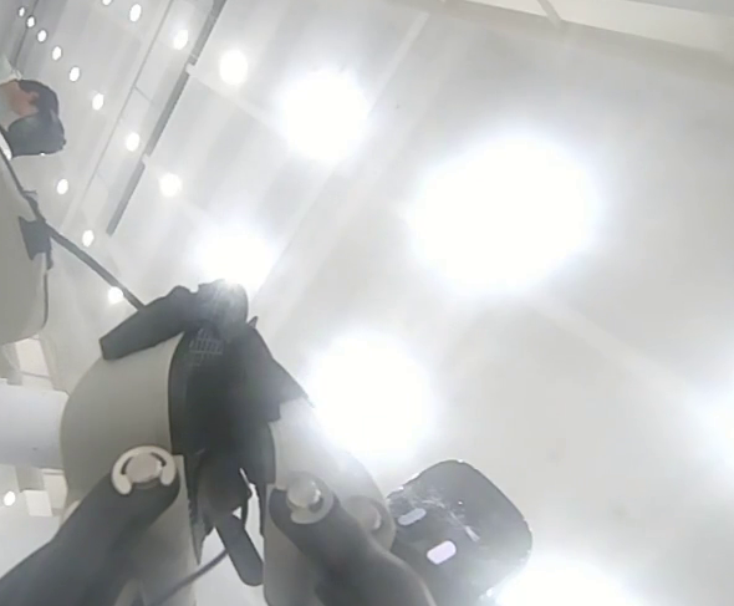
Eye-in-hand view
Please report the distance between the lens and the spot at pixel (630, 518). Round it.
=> 3.32 m
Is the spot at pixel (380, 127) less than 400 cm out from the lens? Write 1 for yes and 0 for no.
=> 0
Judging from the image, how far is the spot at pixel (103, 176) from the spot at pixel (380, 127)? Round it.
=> 3.45 m
